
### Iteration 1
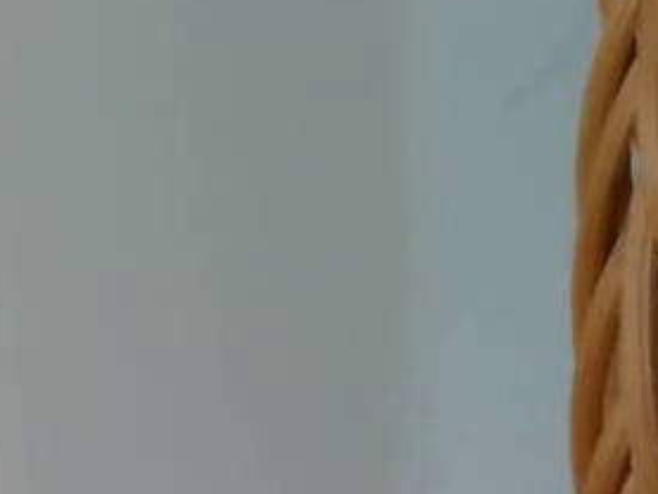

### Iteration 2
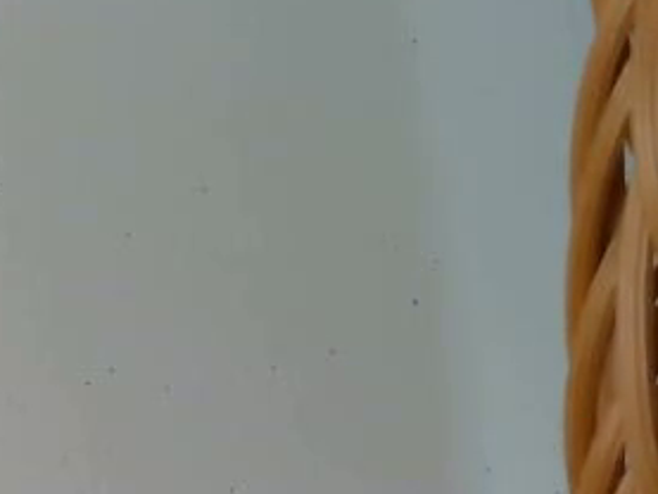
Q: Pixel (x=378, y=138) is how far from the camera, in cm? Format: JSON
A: {"answer_cm": 35.7}
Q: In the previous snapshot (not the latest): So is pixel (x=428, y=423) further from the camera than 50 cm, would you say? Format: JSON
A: {"answer": false}
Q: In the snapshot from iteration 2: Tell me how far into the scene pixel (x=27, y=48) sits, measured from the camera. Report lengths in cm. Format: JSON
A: {"answer_cm": 32.2}
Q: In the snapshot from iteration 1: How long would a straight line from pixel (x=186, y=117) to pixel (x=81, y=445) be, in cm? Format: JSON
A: {"answer_cm": 7.7}
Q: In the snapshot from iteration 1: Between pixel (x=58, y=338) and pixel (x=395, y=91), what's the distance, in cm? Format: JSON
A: {"answer_cm": 9.6}
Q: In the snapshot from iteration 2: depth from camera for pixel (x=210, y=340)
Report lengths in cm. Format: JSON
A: {"answer_cm": 33.1}
